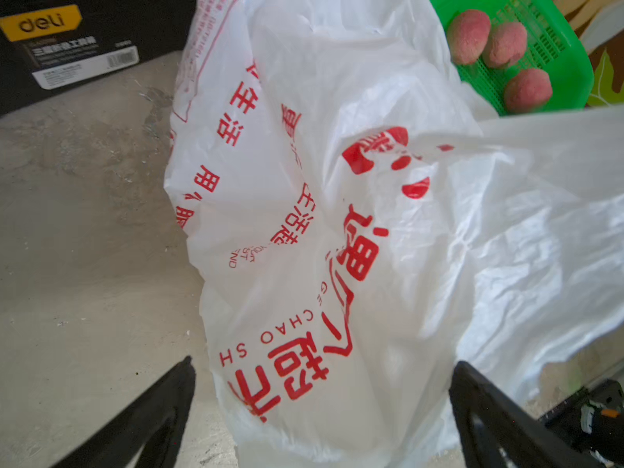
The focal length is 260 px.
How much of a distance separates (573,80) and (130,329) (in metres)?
0.713

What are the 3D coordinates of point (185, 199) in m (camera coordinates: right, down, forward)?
(-0.087, -0.023, 0.187)

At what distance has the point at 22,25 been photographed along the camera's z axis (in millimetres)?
196

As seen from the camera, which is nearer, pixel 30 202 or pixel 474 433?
pixel 474 433

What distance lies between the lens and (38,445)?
0.209 m

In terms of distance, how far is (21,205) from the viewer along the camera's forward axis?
9.29 inches

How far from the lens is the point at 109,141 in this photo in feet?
0.875

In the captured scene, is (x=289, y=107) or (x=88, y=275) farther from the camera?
(x=88, y=275)

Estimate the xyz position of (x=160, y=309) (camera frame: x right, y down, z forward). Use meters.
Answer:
(-0.139, 0.065, 0.250)

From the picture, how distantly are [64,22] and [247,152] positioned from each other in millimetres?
188

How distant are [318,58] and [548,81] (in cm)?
52.9

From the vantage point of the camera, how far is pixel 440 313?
8.8 centimetres

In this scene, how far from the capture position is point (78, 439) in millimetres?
216

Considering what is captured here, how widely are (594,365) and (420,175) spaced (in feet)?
1.909

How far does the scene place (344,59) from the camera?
0.433 feet

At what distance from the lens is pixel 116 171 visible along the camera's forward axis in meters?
0.263

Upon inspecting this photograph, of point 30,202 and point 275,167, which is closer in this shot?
point 275,167
